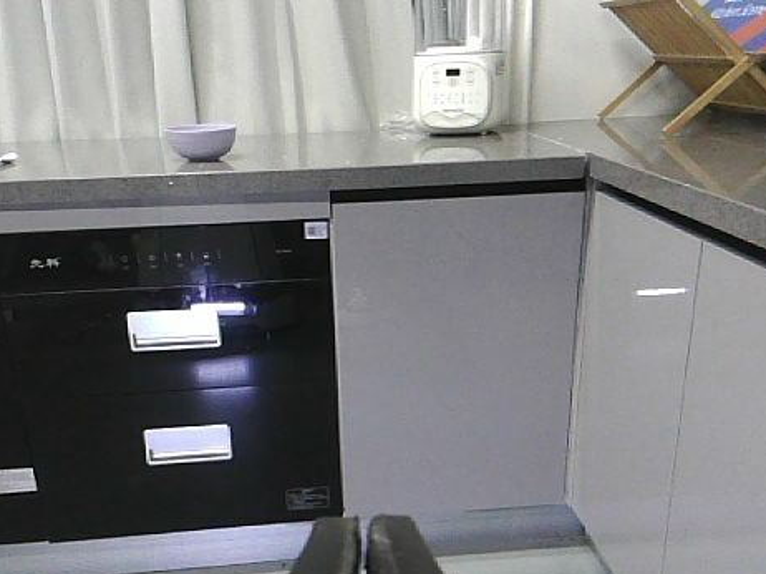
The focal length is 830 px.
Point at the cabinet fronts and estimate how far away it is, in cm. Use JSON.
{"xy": [450, 349], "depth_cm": 156.7}
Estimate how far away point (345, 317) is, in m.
1.527
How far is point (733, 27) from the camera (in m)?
1.627
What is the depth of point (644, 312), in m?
1.262
